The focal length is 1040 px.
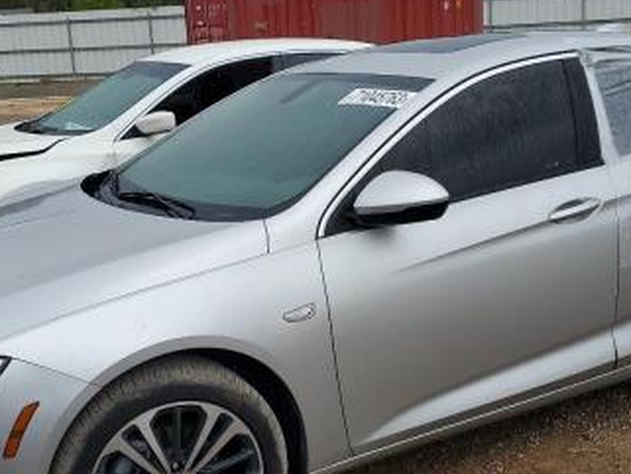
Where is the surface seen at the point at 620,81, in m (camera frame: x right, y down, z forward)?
(1.21, -0.62, 4.15)

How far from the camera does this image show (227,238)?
10.7ft

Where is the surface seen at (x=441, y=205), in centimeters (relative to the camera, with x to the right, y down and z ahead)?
(40, -10, 332)

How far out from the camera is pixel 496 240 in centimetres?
359

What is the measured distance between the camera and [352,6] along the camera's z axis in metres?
20.7

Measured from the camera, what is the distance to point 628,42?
4.31m

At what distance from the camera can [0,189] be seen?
6.29 meters

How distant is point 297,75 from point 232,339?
1.68 m

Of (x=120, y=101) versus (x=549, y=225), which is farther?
(x=120, y=101)

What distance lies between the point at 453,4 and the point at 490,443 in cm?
1718

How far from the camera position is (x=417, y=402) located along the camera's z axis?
11.4ft

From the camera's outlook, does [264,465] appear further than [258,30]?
No

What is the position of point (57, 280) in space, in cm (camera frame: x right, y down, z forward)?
(-76, 13, 309)

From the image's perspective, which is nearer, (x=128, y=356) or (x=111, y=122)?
(x=128, y=356)

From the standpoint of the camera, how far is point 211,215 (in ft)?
11.4

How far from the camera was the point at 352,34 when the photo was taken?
68.8ft

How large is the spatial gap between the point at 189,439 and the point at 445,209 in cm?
112

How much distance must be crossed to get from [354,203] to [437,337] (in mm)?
536

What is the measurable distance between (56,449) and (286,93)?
1.95m

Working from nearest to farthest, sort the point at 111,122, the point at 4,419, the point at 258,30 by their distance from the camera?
the point at 4,419 → the point at 111,122 → the point at 258,30

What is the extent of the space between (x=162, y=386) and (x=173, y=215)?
76 centimetres

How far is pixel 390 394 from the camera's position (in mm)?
3416

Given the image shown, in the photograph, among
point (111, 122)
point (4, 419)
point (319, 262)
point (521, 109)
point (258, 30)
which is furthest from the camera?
point (258, 30)
